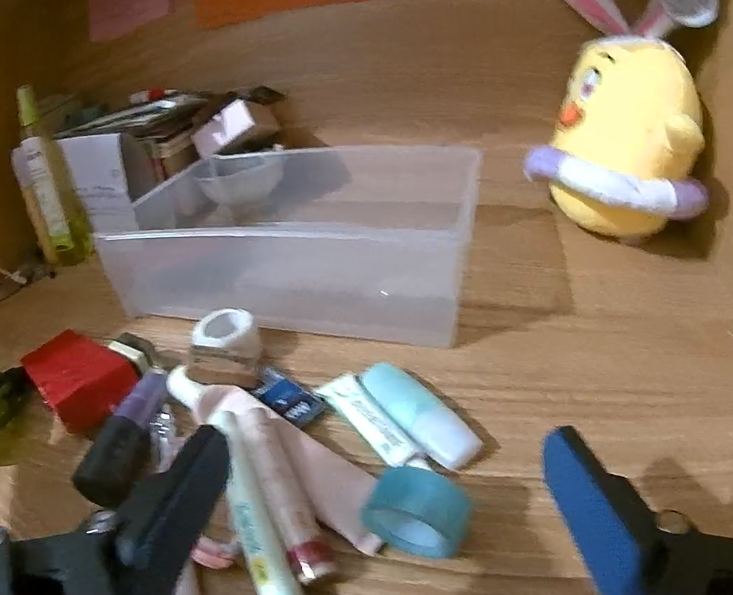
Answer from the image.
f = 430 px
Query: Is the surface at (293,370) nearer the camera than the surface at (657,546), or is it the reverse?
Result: surface at (657,546)
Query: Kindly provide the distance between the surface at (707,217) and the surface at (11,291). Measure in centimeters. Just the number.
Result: 72.9
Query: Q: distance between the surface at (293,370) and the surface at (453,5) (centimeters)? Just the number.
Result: 37.4
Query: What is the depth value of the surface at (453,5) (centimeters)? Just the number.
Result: 35.8
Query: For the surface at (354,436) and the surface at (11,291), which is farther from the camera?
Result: surface at (11,291)
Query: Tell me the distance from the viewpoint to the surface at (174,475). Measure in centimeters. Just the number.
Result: 8.0
